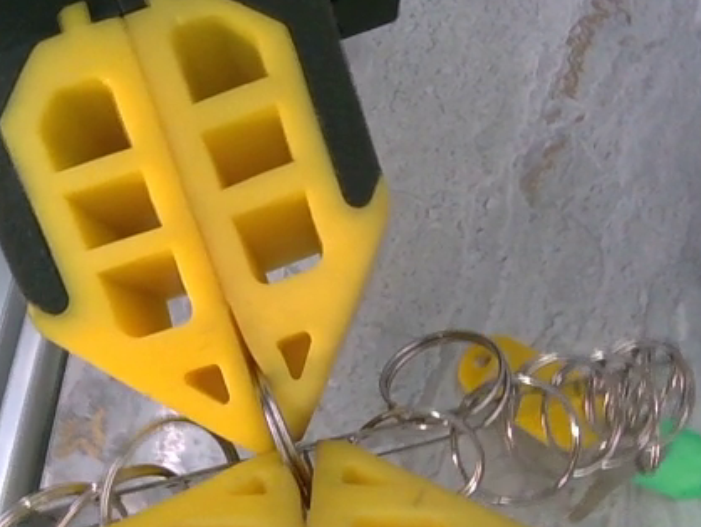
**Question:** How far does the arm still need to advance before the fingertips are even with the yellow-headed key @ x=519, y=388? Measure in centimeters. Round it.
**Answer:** 7 cm

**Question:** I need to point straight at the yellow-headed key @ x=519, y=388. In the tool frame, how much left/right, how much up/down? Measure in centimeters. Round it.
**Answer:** 6 cm right and 4 cm down

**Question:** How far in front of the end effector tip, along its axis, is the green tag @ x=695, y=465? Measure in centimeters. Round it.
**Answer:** 6 cm

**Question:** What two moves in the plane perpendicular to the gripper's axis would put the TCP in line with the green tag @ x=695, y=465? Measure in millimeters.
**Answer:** 102 mm right and 55 mm down

